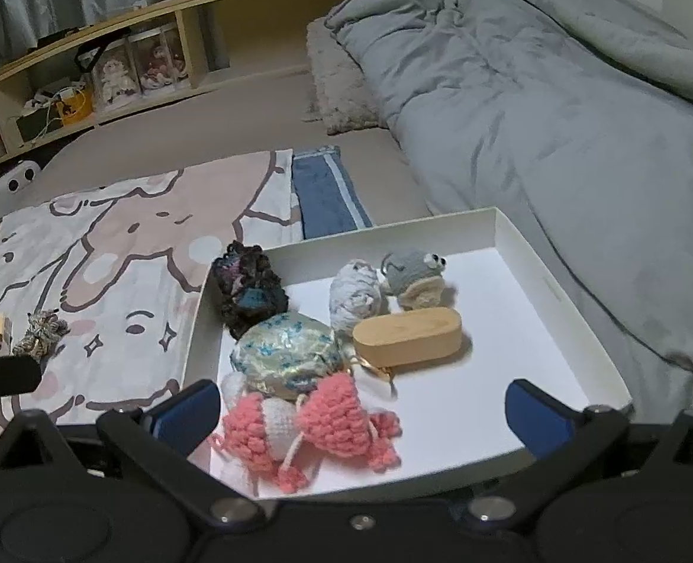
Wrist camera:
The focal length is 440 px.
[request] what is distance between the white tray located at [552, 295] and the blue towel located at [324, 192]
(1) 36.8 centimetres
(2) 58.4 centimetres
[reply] (1)
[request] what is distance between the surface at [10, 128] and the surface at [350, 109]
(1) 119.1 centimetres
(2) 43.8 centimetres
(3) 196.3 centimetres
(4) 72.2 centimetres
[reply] (1)
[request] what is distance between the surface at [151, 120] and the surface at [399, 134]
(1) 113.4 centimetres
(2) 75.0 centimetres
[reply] (2)
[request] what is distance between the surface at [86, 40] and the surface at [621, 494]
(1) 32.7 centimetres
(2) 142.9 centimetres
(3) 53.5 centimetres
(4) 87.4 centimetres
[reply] (2)
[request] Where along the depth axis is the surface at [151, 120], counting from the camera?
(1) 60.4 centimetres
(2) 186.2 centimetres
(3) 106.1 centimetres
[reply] (3)
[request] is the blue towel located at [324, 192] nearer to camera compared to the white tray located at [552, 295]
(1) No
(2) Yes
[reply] (1)
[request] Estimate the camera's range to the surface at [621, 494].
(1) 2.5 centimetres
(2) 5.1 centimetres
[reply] (2)
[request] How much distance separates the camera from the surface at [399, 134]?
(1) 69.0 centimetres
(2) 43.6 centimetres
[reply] (1)
